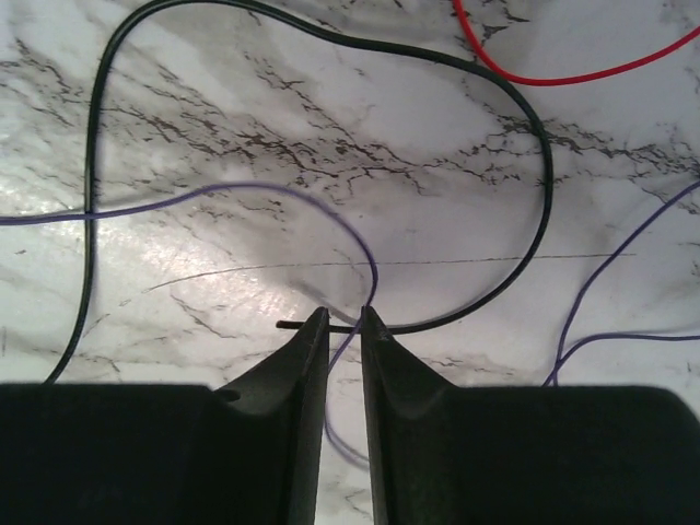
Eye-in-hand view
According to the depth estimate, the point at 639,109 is 14.4 cm from the camera.
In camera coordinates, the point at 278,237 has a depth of 14.9 cm.
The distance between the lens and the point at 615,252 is 16.9 cm.
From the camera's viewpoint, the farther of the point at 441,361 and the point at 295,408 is the point at 441,361.
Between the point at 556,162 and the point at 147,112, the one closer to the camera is the point at 147,112.
